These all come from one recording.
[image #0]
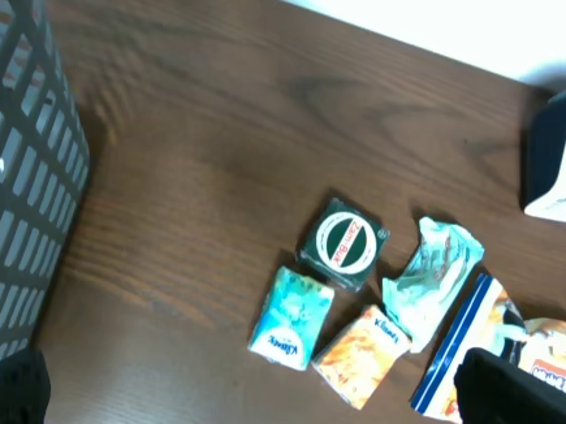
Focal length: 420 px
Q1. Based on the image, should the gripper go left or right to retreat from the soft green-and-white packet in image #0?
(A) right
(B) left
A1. B

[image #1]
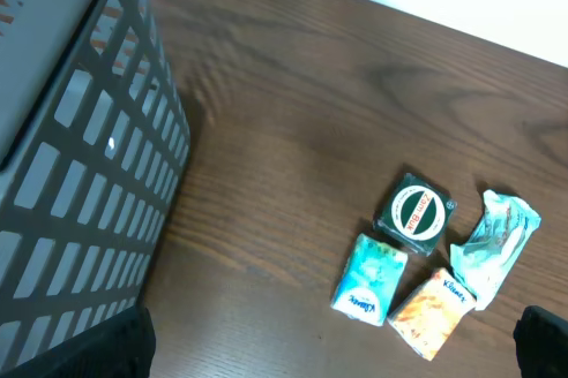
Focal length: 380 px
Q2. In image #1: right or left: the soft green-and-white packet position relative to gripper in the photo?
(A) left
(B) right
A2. B

